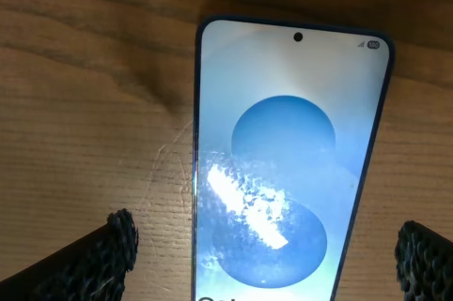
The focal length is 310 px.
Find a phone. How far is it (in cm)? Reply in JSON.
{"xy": [291, 82], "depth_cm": 11.8}
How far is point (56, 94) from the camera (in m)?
0.126
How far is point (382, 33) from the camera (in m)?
0.115
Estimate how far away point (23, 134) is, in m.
0.131
